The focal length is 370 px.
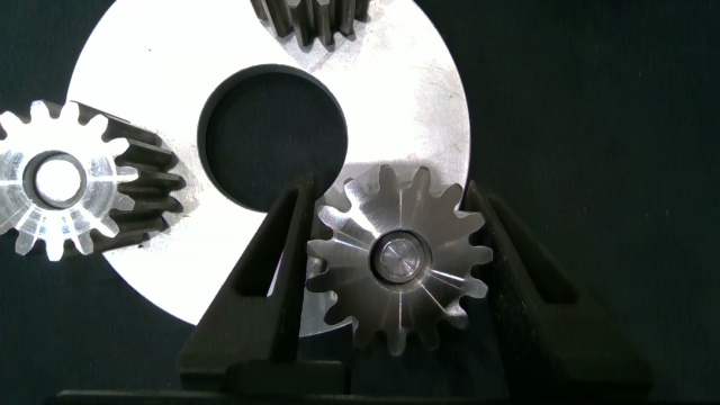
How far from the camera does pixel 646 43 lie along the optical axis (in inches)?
5.82

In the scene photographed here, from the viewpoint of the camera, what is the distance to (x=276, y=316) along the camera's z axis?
7.2cm

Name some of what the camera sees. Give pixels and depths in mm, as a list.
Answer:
- round silver plate (416,101): 131 mm
- larger gear (399,257): 97 mm

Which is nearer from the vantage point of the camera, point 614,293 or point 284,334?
point 284,334

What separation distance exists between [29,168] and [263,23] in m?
0.080

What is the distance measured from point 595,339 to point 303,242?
2.71 inches

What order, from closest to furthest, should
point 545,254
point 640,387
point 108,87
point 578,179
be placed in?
1. point 640,387
2. point 545,254
3. point 108,87
4. point 578,179

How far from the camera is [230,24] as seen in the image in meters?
0.122

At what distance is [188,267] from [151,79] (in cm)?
6.4

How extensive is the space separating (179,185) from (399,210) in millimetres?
74

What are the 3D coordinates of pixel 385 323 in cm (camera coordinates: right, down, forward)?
(0.7, 3.2, 9.5)

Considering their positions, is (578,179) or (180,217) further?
(578,179)

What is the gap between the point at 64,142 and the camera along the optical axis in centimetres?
9.3

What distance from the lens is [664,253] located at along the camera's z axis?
0.150 meters

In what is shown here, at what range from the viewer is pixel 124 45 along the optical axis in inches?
4.70

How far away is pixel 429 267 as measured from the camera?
9.6 cm

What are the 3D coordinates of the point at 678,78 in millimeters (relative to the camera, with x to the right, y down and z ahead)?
(132, -51, 149)

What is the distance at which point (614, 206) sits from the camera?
147 millimetres
